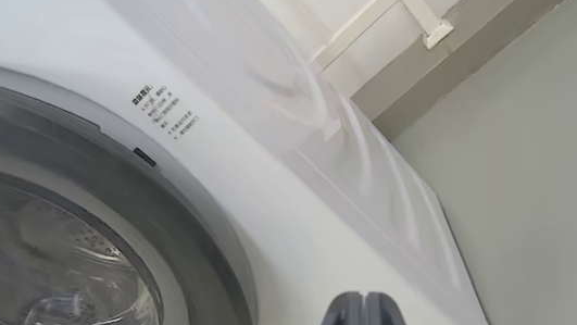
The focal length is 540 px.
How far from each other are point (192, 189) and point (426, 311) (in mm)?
256

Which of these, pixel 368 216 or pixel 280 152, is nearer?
pixel 280 152

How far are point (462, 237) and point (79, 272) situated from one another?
545 mm

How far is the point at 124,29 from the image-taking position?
0.404 metres

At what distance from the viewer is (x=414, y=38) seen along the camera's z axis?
4.027 ft

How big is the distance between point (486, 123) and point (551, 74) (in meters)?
0.143

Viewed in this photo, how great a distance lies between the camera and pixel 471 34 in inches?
45.43

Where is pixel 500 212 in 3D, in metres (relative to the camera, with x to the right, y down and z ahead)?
(0.321, 0.075, 0.775)

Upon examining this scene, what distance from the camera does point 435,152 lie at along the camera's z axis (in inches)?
42.20

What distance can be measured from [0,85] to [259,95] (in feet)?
0.668

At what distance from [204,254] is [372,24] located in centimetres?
87.0

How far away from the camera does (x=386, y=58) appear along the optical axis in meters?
1.242

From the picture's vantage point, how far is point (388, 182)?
0.658m

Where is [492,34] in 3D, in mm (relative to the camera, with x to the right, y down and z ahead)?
(449, -281, 1158)

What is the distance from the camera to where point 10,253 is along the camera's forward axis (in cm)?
51.9

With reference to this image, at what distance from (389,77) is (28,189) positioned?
0.925m

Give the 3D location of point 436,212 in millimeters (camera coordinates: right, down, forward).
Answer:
(215, 72, 751)

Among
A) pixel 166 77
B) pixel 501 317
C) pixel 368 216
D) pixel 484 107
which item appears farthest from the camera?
pixel 484 107

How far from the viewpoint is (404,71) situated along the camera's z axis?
3.966 ft

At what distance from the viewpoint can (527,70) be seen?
102.4 cm

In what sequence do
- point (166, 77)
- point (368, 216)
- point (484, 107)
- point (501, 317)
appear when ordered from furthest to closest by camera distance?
point (484, 107) → point (501, 317) → point (368, 216) → point (166, 77)

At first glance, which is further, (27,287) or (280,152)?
(27,287)

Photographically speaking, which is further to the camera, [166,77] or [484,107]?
[484,107]
